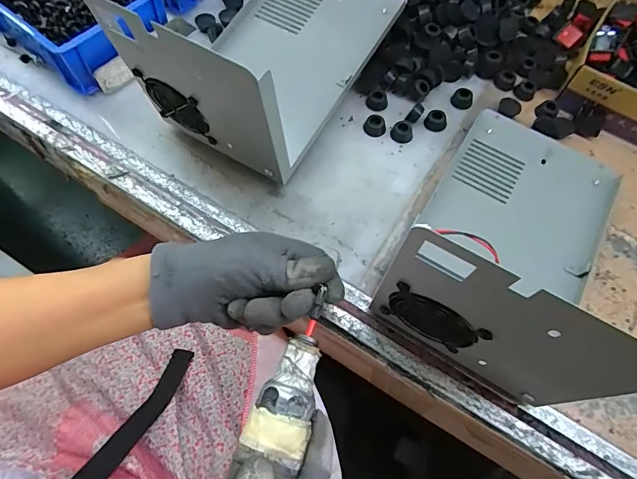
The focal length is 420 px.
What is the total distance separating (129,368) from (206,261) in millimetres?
235

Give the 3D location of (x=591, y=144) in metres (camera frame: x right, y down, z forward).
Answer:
(0.301, -0.104, 0.463)

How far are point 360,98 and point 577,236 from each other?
267 millimetres

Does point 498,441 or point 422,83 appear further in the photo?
point 422,83

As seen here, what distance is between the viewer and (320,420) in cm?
27.6

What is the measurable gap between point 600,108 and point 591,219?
0.136 metres

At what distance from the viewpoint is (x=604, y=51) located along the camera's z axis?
0.451 m

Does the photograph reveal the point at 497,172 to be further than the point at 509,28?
No

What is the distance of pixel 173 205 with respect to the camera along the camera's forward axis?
1.356 ft

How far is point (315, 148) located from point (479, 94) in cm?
21.0

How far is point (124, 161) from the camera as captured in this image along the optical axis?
17.07 inches

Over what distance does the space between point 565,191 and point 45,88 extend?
1.874 feet

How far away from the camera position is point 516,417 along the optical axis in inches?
13.30

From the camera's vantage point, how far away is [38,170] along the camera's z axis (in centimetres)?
127.6

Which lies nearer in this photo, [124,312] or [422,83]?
[124,312]

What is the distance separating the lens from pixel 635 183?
445 mm

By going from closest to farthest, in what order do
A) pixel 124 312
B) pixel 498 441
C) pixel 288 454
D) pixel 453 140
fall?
pixel 288 454 < pixel 124 312 < pixel 498 441 < pixel 453 140

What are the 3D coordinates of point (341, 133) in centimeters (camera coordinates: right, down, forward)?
(2.5, -11.6, 46.2)

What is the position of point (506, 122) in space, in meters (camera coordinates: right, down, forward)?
(0.207, -0.128, 0.460)

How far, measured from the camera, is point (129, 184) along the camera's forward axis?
1.381 ft

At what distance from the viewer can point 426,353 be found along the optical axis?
35.8 centimetres

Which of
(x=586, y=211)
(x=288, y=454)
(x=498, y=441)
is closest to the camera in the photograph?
(x=288, y=454)

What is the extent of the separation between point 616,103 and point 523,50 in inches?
4.72
